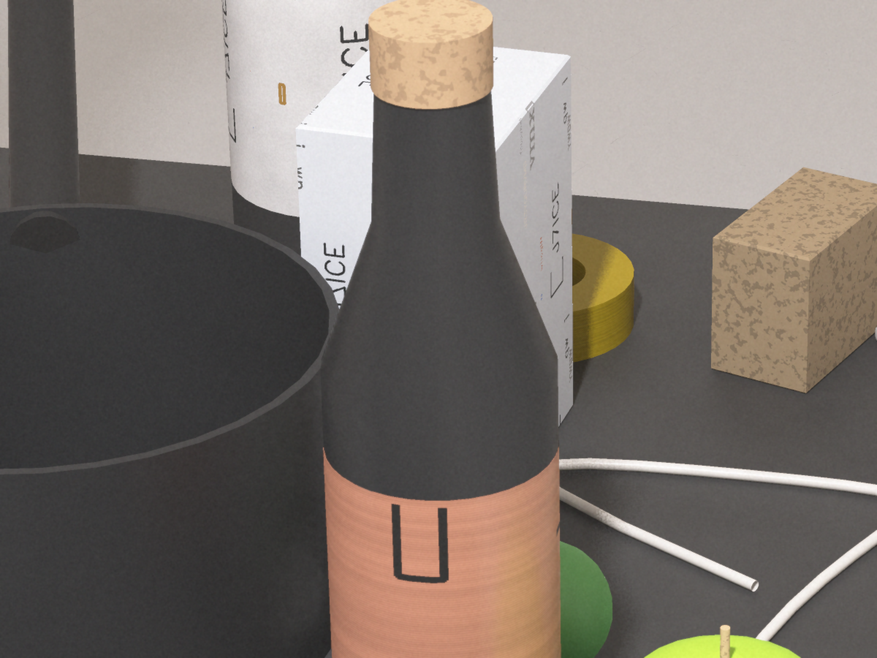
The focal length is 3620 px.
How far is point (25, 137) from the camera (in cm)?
113.7
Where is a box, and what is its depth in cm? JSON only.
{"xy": [796, 281], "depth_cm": 117.0}
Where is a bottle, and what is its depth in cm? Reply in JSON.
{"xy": [439, 376], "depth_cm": 88.5}
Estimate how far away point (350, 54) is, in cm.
119.5
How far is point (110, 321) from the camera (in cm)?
111.9
